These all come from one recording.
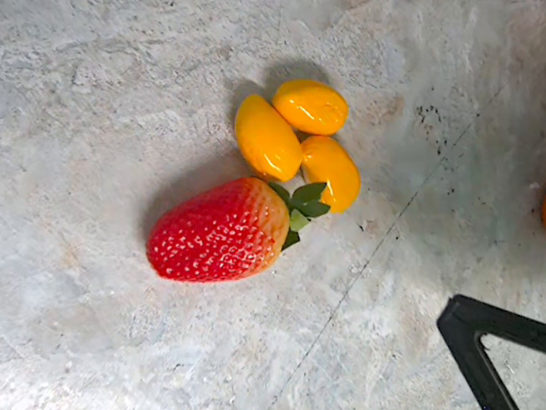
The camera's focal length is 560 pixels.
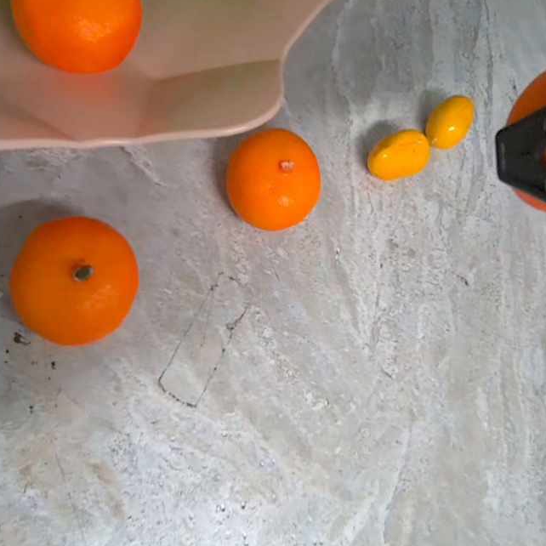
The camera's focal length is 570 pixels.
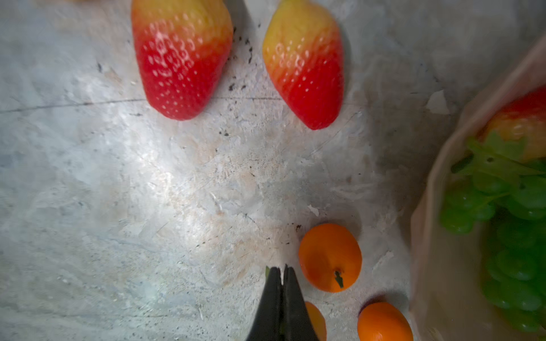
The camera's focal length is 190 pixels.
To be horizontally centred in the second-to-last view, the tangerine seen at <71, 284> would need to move right.
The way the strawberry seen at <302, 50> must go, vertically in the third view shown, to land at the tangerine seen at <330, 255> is down.
